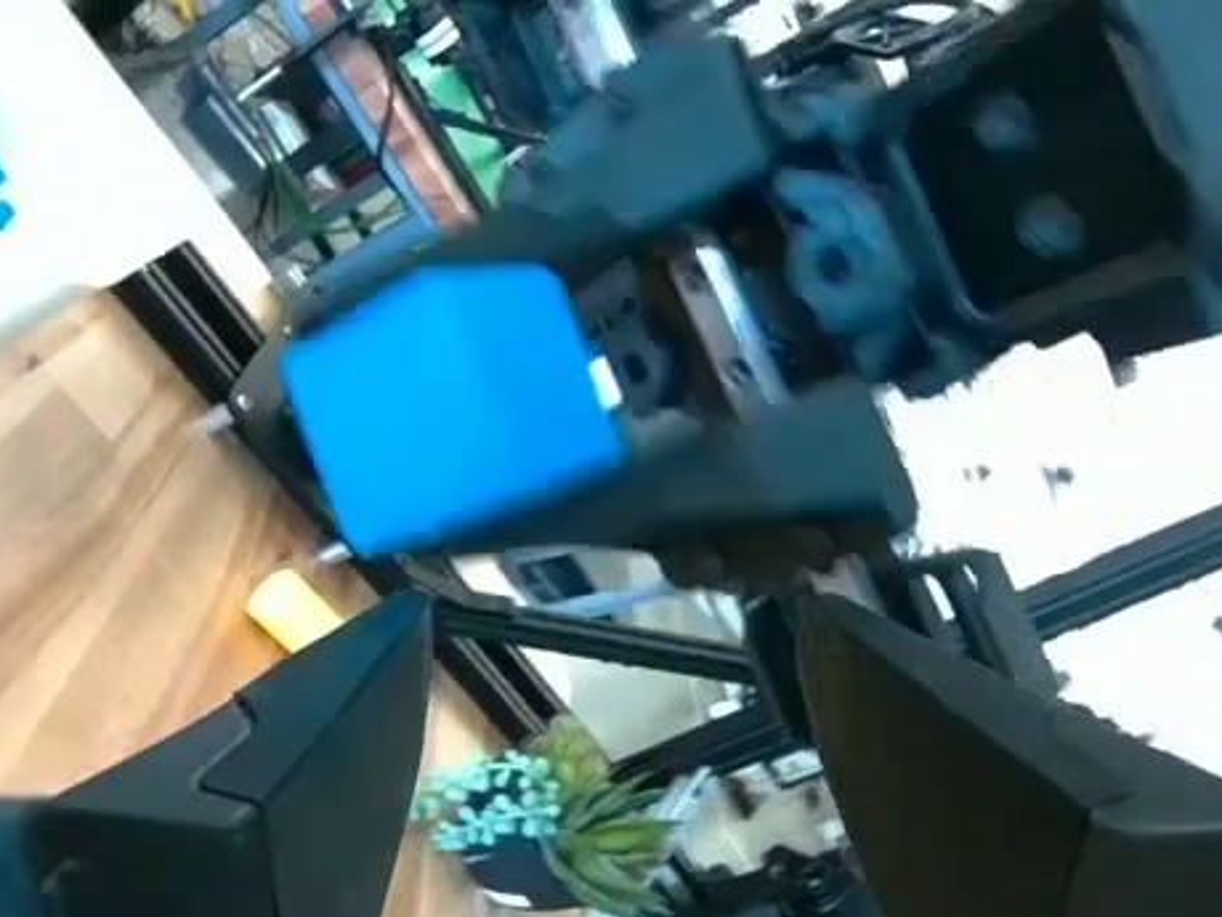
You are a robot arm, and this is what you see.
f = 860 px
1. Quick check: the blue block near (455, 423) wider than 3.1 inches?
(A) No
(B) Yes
(A)
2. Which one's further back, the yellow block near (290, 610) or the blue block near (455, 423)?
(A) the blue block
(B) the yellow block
(B)
